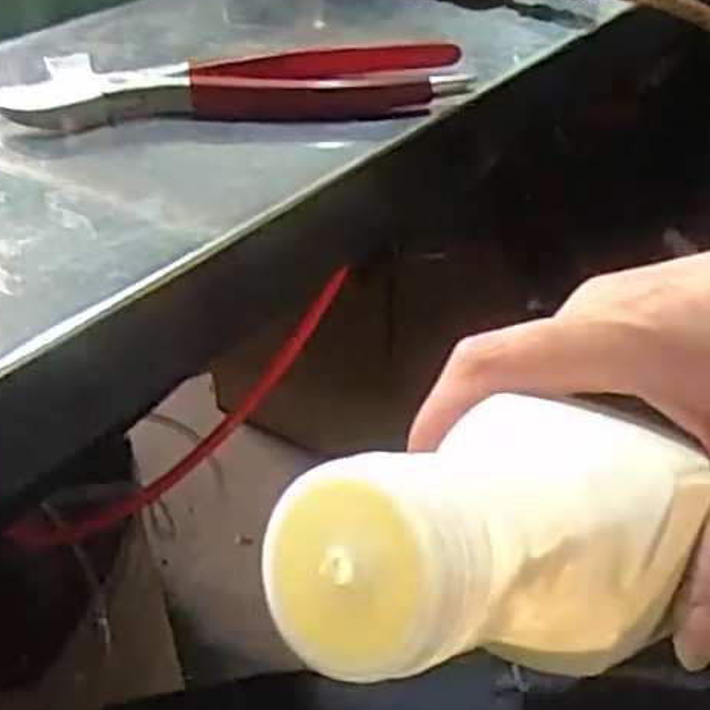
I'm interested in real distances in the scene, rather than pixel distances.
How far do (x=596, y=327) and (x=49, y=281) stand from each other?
0.522 feet

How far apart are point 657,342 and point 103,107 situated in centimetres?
23.9

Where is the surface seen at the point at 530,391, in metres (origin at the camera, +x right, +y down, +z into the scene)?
(0.046, 0.010, 0.248)

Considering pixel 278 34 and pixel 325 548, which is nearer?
pixel 325 548

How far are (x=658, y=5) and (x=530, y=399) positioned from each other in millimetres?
315

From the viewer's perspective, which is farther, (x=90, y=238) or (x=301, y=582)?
(x=90, y=238)

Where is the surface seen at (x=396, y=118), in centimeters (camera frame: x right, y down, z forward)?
(1.7, -9.7, 39.0)

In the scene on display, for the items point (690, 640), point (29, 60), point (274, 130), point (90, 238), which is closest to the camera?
point (690, 640)

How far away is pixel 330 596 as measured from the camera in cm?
16.9

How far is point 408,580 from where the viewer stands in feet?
0.54

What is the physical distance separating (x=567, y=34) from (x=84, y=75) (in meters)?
0.24

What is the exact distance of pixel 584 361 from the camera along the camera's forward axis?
0.25 meters

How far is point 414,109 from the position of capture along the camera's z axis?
39.3 centimetres

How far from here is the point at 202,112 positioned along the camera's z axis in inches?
15.07

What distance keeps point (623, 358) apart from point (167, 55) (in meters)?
0.29

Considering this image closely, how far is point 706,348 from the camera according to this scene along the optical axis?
9.67 inches

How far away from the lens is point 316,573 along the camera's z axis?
0.558 ft

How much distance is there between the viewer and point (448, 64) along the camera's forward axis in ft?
1.40

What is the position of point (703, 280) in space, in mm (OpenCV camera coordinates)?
(96, -21, 259)

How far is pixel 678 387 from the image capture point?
24.7 cm

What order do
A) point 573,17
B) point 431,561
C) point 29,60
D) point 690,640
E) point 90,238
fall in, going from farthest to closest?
point 573,17 > point 29,60 > point 90,238 > point 690,640 > point 431,561

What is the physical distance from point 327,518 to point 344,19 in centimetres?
39.3

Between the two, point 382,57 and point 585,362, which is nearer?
point 585,362
